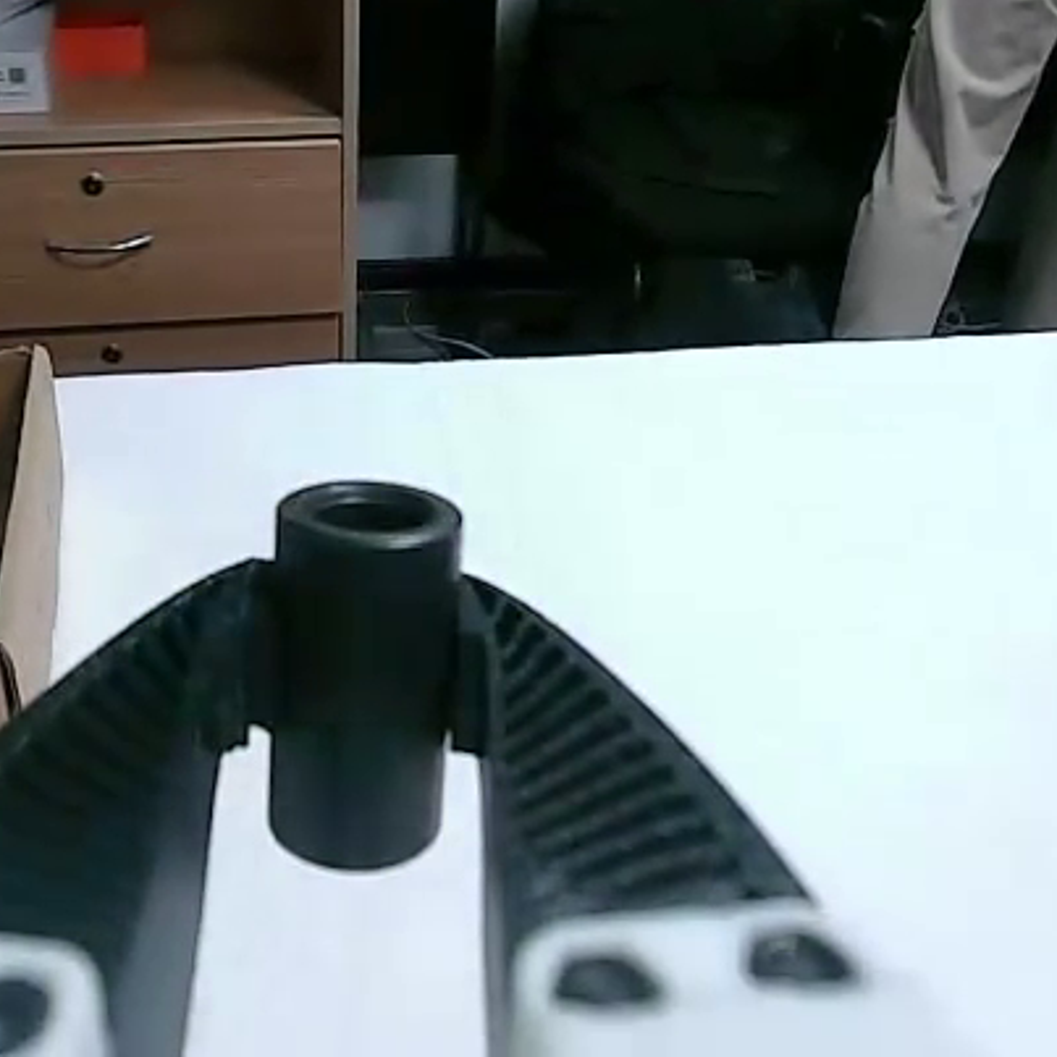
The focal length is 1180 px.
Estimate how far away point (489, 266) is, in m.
1.59
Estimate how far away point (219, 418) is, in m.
0.41
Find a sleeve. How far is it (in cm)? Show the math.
Location: (365, 588)
Edge pixels: (283, 673), (456, 677)
Size in the image = sqrt((456 - 283)^2 + (677 - 673)^2) = 173 px
Actual size: about 1.9 cm
Distance = focal length * actual size / size in the image = 1180 * 1.9 / 173 = 13.0 cm
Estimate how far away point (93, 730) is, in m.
0.10
